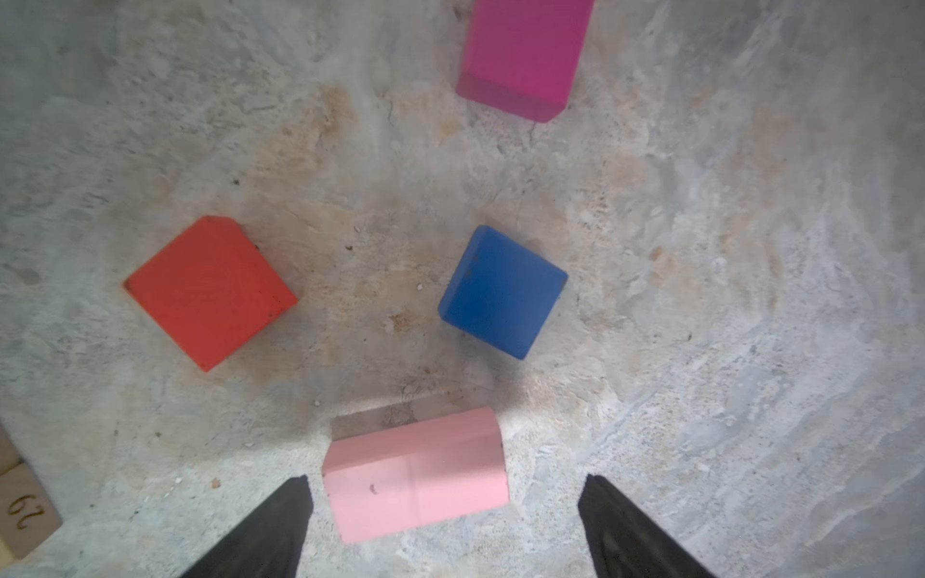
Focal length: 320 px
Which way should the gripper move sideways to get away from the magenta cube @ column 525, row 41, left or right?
Left
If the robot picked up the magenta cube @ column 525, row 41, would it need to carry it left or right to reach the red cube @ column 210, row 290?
Left
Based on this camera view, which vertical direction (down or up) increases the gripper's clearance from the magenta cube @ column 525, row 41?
Down
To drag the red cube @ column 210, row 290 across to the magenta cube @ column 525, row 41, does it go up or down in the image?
Up
